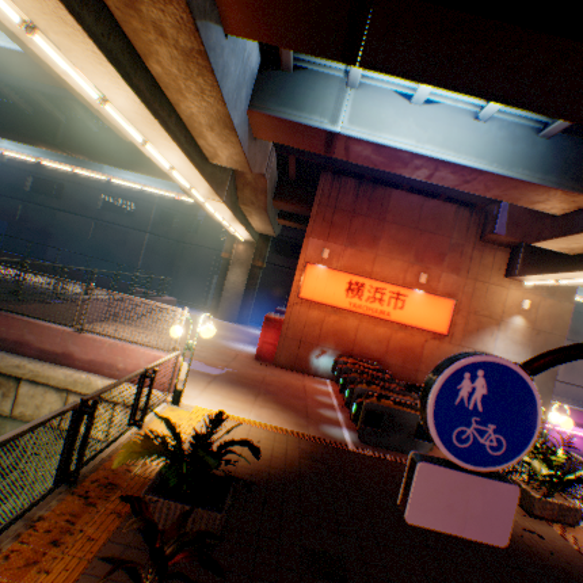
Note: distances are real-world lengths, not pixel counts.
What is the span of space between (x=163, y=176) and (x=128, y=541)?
21.4m

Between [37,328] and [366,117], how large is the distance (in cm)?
1007

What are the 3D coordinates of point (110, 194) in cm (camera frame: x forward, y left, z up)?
(4396, 1815, 980)

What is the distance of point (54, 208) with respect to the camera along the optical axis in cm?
4402

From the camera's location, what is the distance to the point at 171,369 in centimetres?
1108

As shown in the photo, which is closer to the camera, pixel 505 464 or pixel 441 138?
pixel 505 464

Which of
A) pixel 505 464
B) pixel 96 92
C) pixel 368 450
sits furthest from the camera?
pixel 368 450

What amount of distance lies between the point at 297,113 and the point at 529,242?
895cm

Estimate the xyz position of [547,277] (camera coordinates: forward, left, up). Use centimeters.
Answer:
(1609, -966, 55)

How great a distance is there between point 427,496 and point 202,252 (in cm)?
4308

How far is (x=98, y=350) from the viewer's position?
11.1 metres

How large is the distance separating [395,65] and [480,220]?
1305cm

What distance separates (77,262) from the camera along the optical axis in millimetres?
43956

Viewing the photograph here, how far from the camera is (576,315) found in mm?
43487

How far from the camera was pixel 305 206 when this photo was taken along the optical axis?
22.5 m

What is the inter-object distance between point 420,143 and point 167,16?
23.6 ft

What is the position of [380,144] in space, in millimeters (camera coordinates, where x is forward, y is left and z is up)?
(11372, -2368, 3919)

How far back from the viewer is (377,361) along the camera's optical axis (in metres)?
18.9

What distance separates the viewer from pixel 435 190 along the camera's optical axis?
62.3 feet

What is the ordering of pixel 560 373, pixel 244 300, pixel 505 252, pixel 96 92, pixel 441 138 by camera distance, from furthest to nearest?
pixel 560 373, pixel 244 300, pixel 505 252, pixel 441 138, pixel 96 92

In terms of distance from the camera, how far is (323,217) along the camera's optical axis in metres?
19.0

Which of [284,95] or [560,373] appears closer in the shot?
[284,95]

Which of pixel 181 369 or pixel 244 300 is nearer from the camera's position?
pixel 181 369
